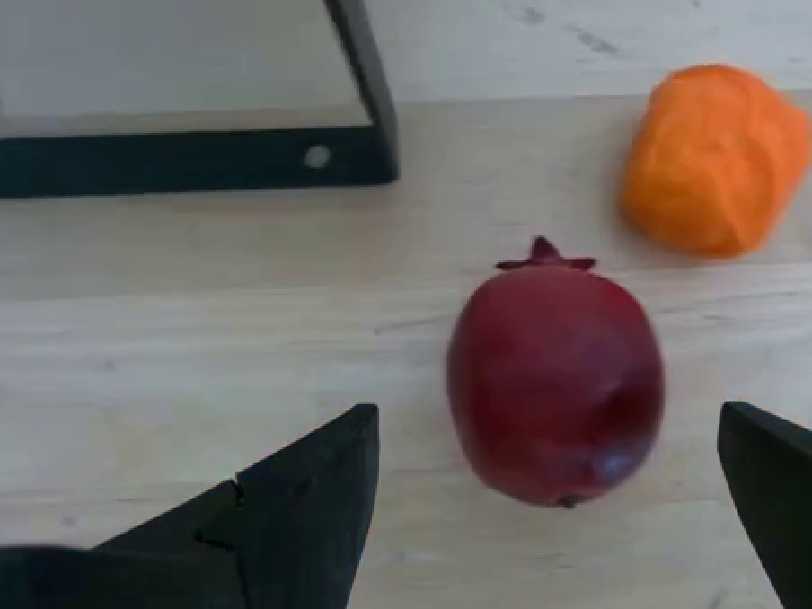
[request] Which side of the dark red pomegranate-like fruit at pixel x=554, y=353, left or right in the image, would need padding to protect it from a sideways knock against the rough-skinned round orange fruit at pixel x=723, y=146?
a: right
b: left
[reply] a
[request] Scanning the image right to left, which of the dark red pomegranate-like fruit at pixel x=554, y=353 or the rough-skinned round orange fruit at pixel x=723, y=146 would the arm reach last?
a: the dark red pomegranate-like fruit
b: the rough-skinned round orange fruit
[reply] a
